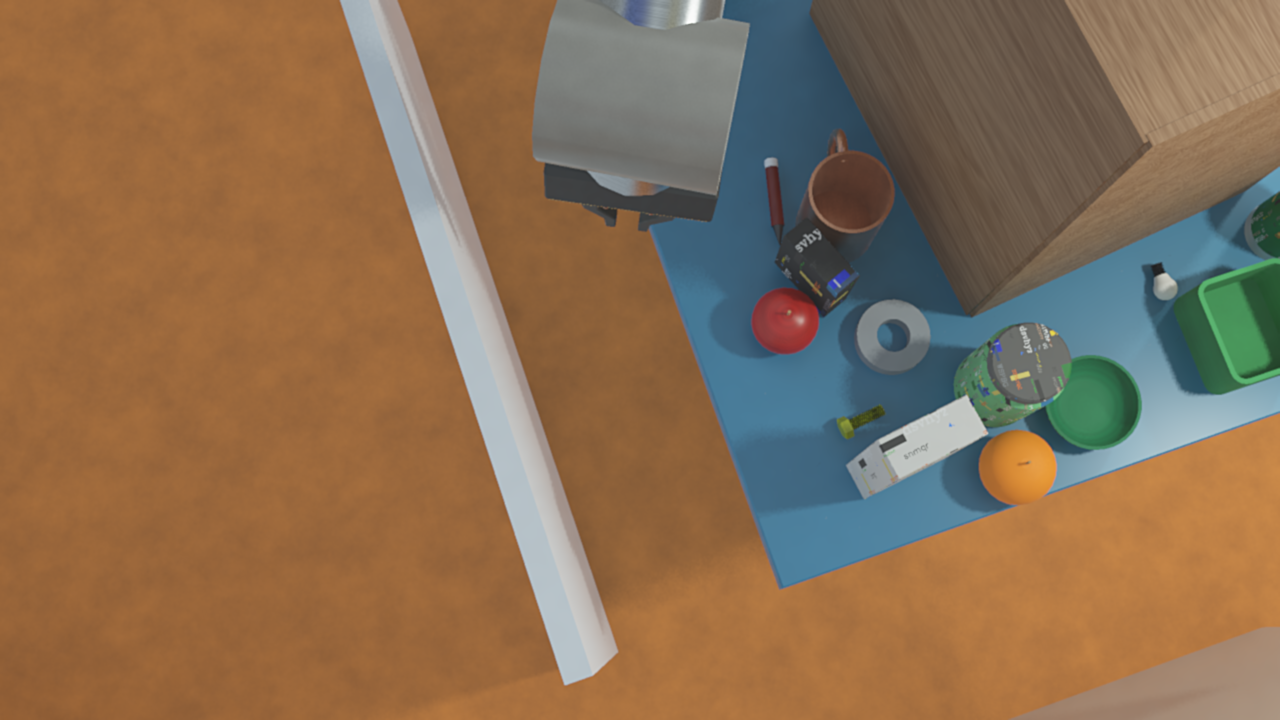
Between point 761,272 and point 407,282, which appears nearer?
point 761,272

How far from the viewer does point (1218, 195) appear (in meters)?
1.293

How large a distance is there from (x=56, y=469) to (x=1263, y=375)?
5.146ft

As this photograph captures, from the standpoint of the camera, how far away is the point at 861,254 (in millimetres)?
1346

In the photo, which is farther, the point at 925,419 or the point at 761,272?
the point at 761,272

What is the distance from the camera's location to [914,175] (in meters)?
1.309

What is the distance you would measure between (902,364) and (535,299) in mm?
818

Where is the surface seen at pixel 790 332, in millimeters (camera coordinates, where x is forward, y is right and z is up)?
(1284, 138, 25)

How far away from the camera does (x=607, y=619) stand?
1.936 m

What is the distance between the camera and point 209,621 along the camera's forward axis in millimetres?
1936

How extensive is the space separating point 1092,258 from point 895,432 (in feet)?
1.067

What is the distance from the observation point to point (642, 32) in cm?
83.1

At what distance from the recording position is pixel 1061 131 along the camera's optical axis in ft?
3.185

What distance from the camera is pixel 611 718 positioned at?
6.269 ft

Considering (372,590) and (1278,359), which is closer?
(1278,359)

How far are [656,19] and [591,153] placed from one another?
0.291 ft

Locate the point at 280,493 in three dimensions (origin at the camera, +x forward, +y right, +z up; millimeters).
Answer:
(1970, -507, -188)
